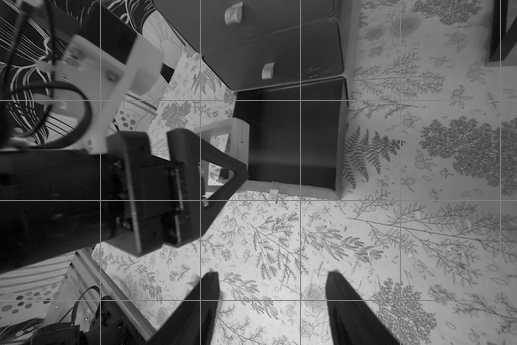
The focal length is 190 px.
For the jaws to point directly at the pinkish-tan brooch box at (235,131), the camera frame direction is up.
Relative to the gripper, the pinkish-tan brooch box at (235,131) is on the left.
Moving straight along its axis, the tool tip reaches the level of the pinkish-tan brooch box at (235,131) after 5.1 inches.
